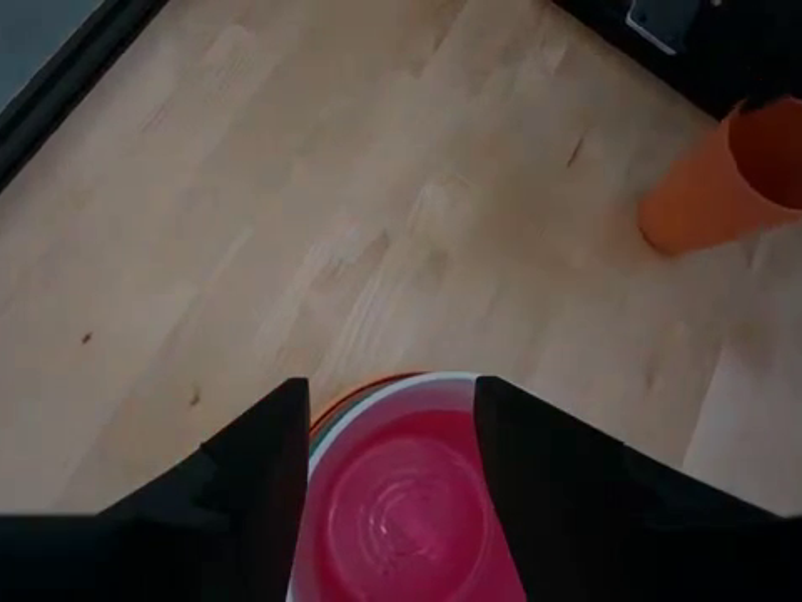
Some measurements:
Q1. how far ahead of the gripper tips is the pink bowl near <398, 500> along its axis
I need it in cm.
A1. The pink bowl near <398, 500>: 13.0 centimetres.

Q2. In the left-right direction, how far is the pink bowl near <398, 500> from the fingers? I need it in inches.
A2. From here, 0.8 inches right.

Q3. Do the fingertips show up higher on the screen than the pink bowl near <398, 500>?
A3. Yes.

